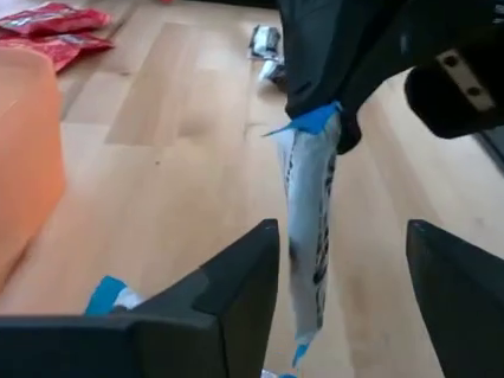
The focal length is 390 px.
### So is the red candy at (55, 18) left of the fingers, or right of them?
That's left.

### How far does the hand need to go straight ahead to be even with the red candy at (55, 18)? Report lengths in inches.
Roughly 10.6 inches ahead of the tips.

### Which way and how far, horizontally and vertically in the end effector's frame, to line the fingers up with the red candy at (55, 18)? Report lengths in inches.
Move the gripper 9.4 inches left and 2.6 inches up.

